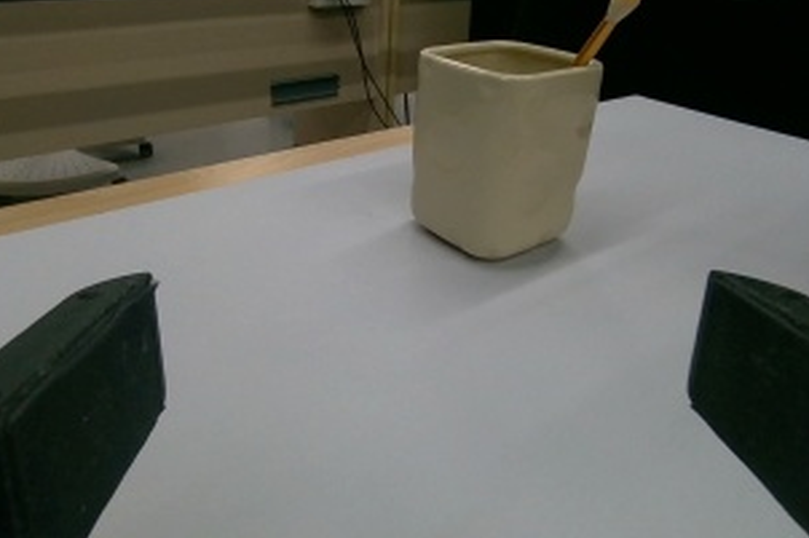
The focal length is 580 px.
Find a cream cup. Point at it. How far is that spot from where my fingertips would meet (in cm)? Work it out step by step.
Where the fingertips would meet: pixel (412, 300), depth ≈ 11.4 cm
Cream cup: pixel (499, 145), depth ≈ 29.6 cm
Forward = object depth - fingertip depth = 29.6 - 11.4 = 18.2 cm
Right of the fingertips ≈ 6.0 cm
Down from the fingertips ≈ -6.7 cm
Straight-line distance = √(forward² + right² + down²) = √(18.2² + 6.0² + (-6.7)²) = 20.3 cm
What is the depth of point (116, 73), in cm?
131.2
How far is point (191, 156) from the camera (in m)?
2.125
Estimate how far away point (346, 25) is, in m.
1.548
